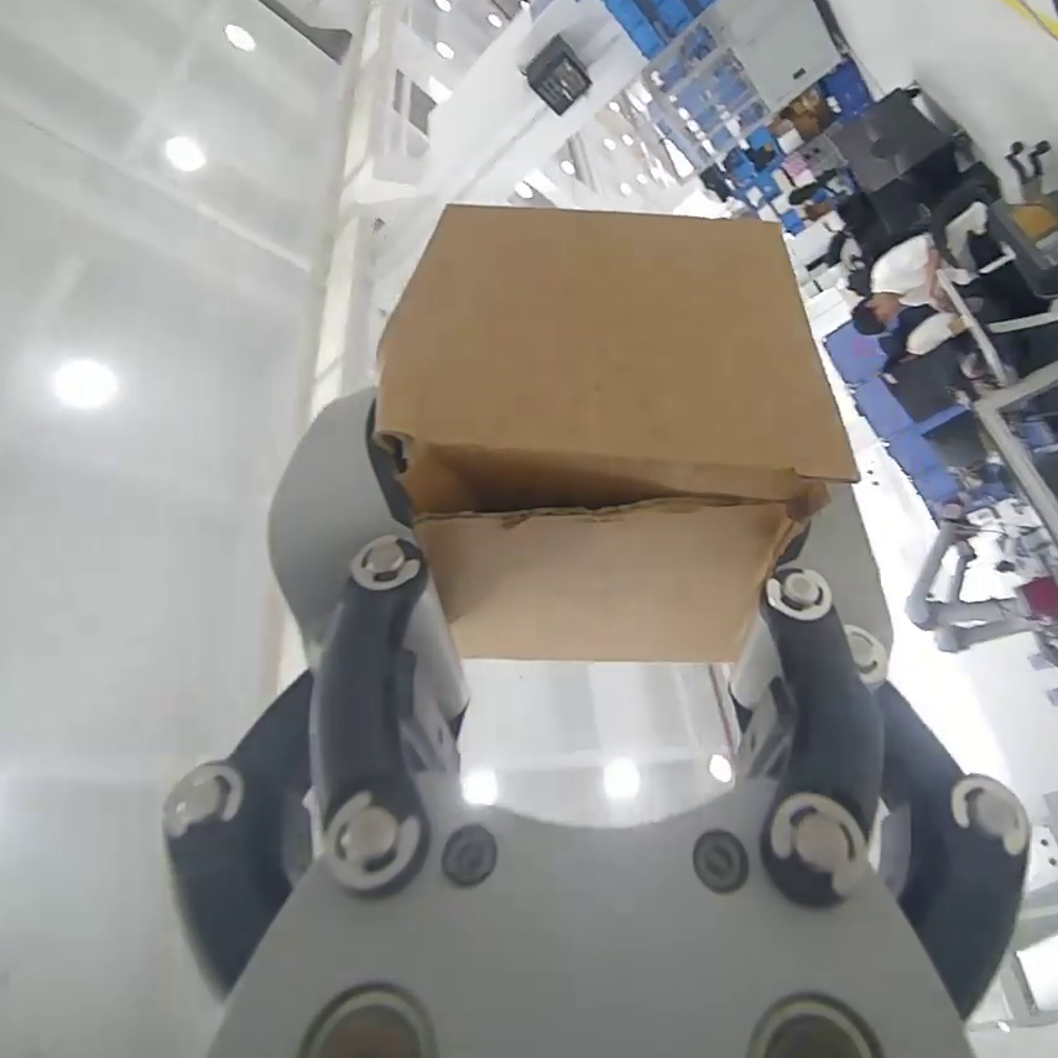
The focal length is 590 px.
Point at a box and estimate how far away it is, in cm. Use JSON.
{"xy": [605, 402], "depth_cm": 10.2}
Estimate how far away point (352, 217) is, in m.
7.048
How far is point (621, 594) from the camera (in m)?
0.115
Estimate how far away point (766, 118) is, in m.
6.129
